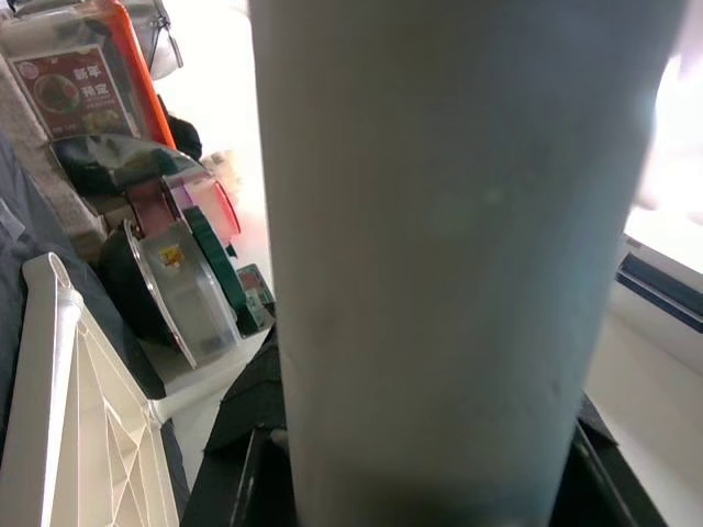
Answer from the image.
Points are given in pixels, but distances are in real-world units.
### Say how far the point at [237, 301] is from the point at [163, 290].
~7.8 inches

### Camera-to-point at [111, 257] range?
~42.2 inches

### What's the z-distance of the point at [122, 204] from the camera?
~51.9 inches

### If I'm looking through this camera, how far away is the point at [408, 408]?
~2.1 inches

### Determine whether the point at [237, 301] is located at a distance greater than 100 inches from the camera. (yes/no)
no

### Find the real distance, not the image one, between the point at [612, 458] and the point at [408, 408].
~1.5 inches

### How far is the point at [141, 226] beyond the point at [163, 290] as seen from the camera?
~7.6 inches

